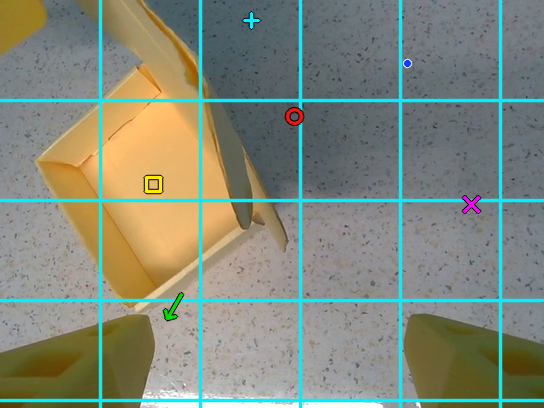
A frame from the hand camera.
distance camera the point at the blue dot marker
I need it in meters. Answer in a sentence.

The distance between the lens and the point at the blue dot marker is 0.250 m.

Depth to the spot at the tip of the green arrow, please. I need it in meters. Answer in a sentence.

Looking through the camera, the spot at the tip of the green arrow is about 0.258 m away.

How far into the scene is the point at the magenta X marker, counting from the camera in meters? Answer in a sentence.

Relative to the camera, the point at the magenta X marker sits at a depth of 0.230 m.

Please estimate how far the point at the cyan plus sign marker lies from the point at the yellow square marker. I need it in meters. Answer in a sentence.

The straight-line distance between the point at the cyan plus sign marker and the point at the yellow square marker is 0.160 m.

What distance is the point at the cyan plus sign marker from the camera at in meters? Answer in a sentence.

Relative to the camera, the point at the cyan plus sign marker sits at a depth of 0.278 m.

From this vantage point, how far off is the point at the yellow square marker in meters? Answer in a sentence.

The z-distance from the camera to the point at the yellow square marker is 0.274 m.

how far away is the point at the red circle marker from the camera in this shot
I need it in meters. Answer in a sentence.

The point at the red circle marker has a depth from the camera of 0.261 m.

